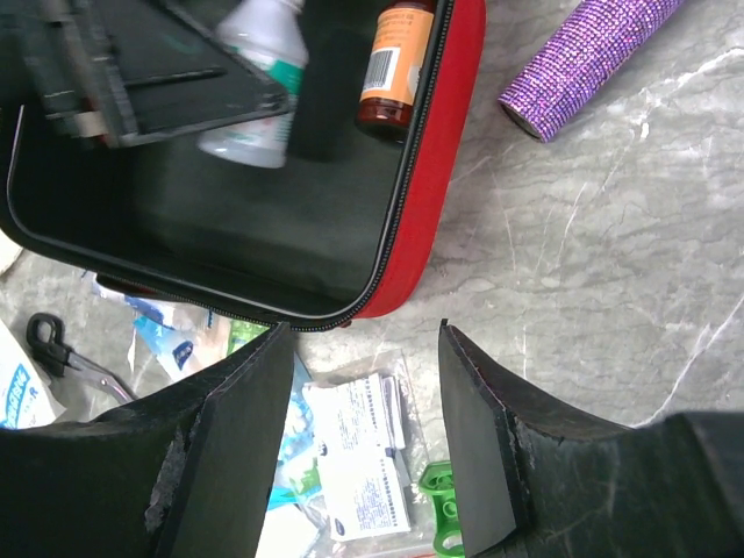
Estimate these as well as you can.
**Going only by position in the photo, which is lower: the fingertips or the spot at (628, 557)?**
The spot at (628, 557)

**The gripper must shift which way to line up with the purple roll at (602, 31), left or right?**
right

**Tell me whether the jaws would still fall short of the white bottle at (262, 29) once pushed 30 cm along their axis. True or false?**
False

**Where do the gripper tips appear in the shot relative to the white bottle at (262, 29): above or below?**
Below

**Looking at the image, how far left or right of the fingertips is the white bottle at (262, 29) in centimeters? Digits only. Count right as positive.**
-5.4

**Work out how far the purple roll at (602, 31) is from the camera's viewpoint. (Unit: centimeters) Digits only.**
22.1

